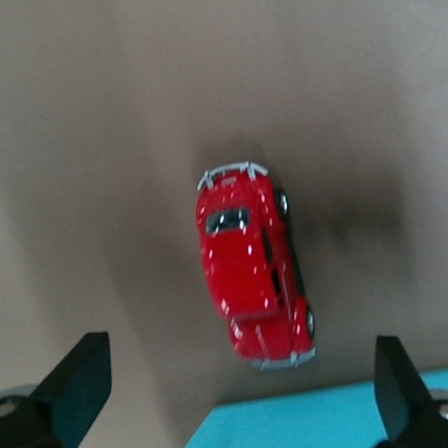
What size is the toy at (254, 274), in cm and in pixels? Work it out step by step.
Actual size ≈ 11.0 cm
Endpoints: (230, 165), (274, 366)
Apparent size = √((274 − 230)² + (366 − 165)²) = 206 px
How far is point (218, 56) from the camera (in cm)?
23.6
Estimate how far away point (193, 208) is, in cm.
25.7
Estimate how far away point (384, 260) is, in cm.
24.0
